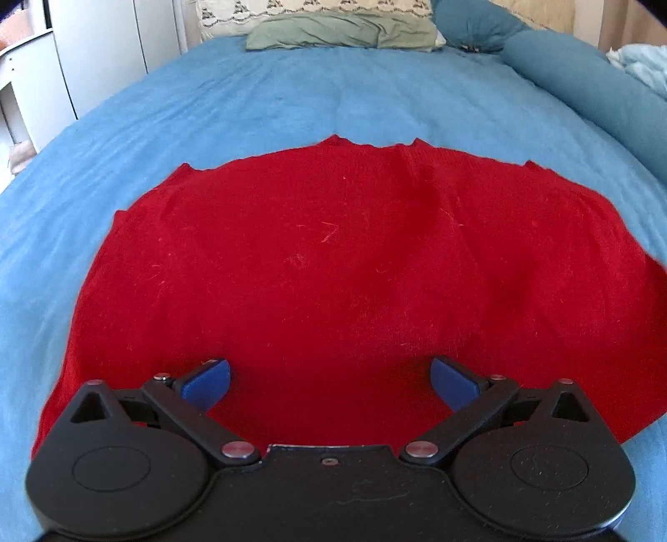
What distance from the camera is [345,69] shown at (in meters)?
0.51

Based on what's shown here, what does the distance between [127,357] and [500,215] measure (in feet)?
0.74

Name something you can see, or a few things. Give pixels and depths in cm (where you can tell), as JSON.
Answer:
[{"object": "red knit garment", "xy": [333, 259], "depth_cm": 15.5}, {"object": "teal bolster", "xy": [584, 79]}, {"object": "green pillow", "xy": [342, 29], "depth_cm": 72.6}, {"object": "blue bedsheet", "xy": [291, 96], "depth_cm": 38.2}]

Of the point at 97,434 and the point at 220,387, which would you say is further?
the point at 220,387

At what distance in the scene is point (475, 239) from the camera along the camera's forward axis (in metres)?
0.16

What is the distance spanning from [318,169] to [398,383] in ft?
0.48

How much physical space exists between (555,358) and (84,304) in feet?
0.85

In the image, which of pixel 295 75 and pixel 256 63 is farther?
pixel 256 63

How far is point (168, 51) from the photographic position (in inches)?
38.58

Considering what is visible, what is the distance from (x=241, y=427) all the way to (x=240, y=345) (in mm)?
36

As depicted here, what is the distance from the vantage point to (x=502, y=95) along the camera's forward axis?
46.0cm

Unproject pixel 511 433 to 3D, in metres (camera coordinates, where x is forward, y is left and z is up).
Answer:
(0.059, -0.043, -0.034)

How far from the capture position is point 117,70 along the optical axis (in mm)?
698

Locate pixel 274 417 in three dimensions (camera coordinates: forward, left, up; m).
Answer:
(0.121, 0.023, -0.053)

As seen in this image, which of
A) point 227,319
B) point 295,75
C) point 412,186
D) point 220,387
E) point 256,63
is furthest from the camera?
point 256,63

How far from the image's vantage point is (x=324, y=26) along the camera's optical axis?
72.2 cm

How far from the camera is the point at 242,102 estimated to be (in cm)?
37.5

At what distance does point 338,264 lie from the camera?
0.500ft
